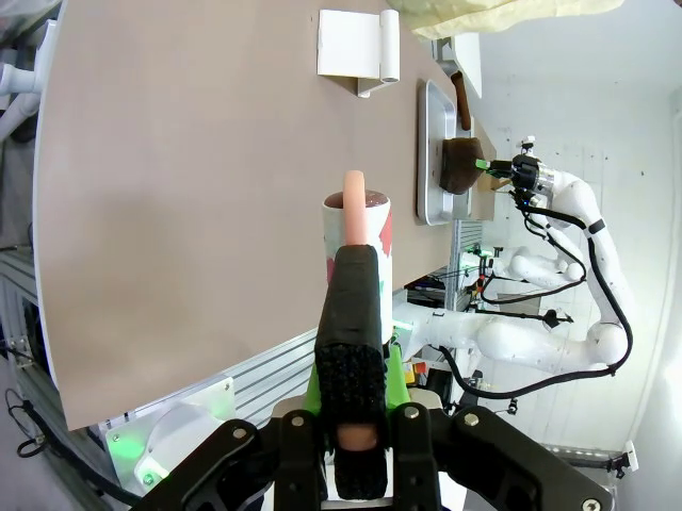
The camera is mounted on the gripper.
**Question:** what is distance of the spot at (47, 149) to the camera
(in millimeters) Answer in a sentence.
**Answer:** I'd say 196 mm.

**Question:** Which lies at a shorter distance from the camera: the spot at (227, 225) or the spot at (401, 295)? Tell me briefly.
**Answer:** Should be the spot at (227, 225).

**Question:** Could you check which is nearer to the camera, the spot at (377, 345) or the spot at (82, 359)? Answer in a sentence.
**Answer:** I'd say the spot at (377, 345).

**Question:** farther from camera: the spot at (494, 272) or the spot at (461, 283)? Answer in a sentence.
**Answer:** That's the spot at (494, 272).

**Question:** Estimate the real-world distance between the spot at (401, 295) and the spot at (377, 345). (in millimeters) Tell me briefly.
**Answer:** 1138 mm or so.

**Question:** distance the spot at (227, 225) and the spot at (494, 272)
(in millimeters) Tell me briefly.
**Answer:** About 2600 mm.

